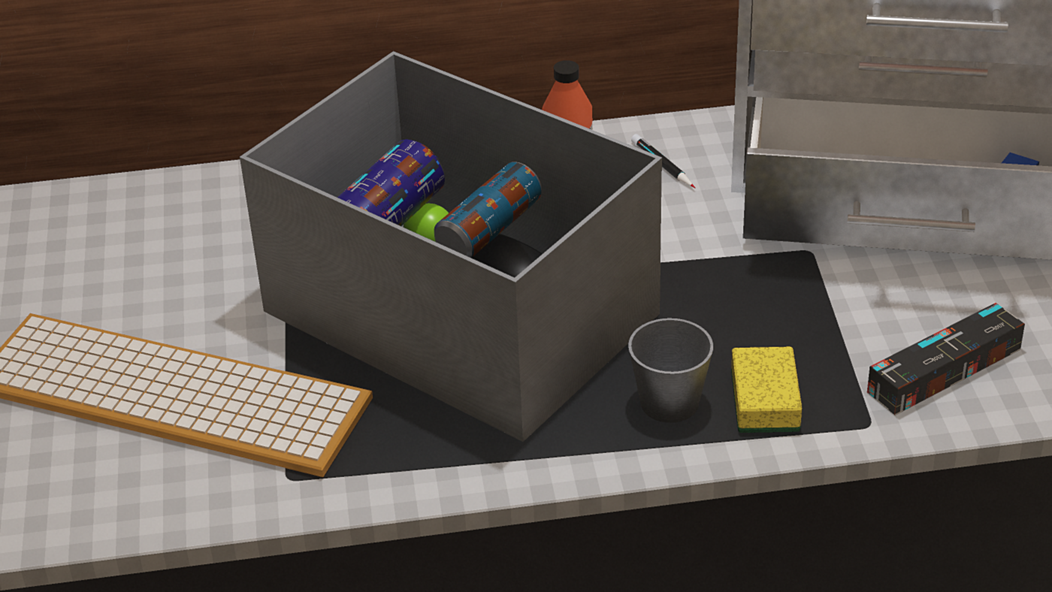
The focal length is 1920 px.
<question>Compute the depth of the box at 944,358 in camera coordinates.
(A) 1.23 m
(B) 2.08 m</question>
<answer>B</answer>
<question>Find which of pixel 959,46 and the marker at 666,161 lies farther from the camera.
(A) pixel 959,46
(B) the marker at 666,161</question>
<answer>B</answer>
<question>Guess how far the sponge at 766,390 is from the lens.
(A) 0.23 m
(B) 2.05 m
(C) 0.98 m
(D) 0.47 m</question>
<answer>B</answer>
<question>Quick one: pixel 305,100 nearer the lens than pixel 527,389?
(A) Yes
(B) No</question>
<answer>B</answer>
